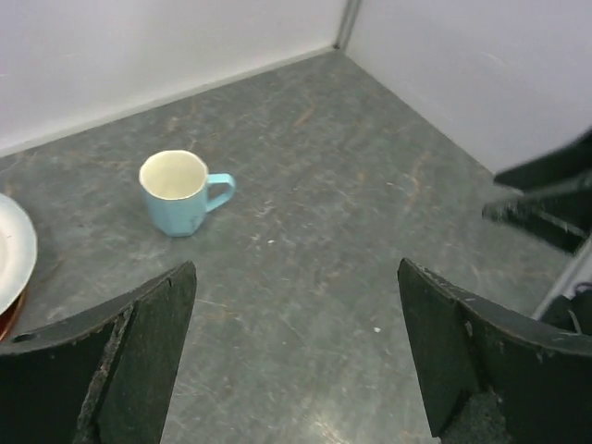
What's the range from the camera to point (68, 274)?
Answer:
Estimated at 18.5 inches.
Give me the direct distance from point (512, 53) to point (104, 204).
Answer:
30.1 inches or so.
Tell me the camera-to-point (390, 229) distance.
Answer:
Approximately 24.6 inches.
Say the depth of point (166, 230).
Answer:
Point (166, 230) sits about 19.9 inches away.
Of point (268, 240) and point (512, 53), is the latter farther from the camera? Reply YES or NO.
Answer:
YES
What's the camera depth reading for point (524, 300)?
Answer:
23.6 inches, roughly.
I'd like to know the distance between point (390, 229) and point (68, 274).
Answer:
approx 19.2 inches
